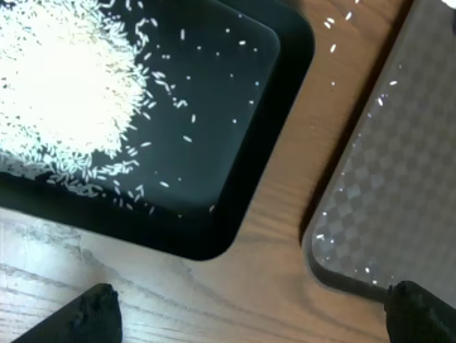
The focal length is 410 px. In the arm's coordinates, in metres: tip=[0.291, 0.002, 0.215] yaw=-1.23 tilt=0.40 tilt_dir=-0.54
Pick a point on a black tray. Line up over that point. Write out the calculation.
Black tray: pixel (210, 185)
Spot straight below the gripper: (156, 147)
Error right in the picture ≈ 0.040 m
Error up in the picture ≈ -0.032 m
Picture right, in the arm's axes = (cos(yaw), sin(yaw)) = (cos(-1.23), sin(-1.23)) = (0.334, -0.942)
Picture up, in the arm's axes = (-sin(yaw), cos(yaw)) = (0.942, 0.334)
Move = error right · picture right + error up · picture up = 0.040 · (0.334, -0.942) + (-0.032) · (0.942, 0.334) = (-0.017, -0.048) m
Target = tip + move = (0.291, 0.002) + (-0.017, -0.048) = (0.274, -0.046) m
Length of the move = √((-0.017)² + (-0.048)²) = 0.051 m
Lined up to begin with (within 0.02 m)? 0.051 ≥ 0.02, so no
